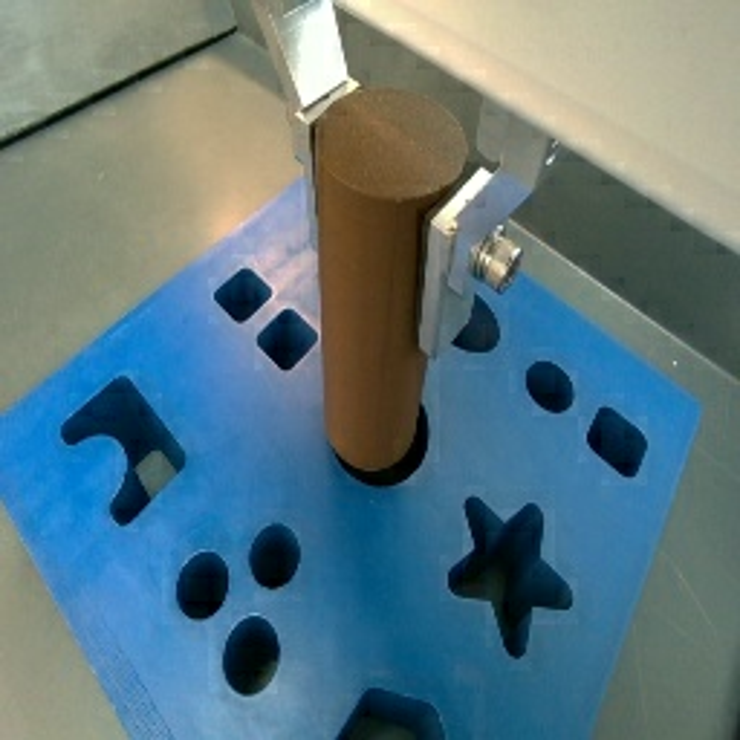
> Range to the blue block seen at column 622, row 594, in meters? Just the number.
0.167
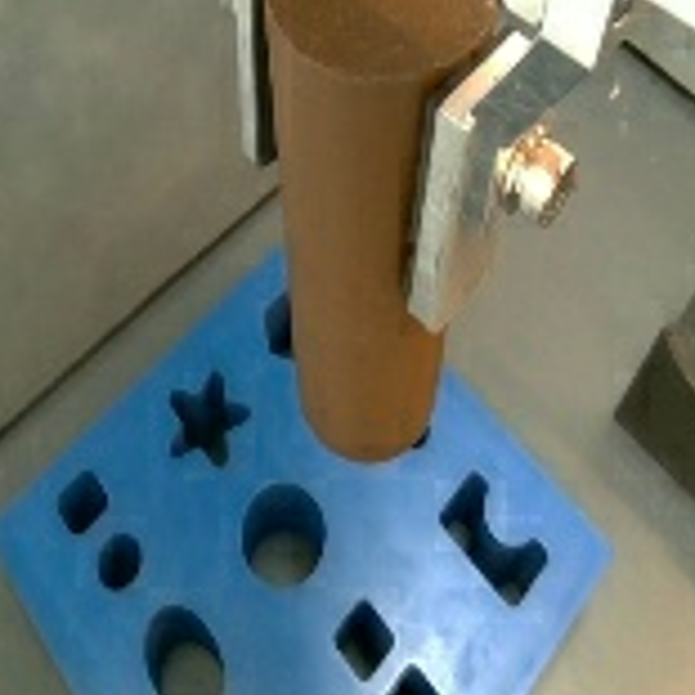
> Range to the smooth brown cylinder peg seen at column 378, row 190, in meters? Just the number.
0.125
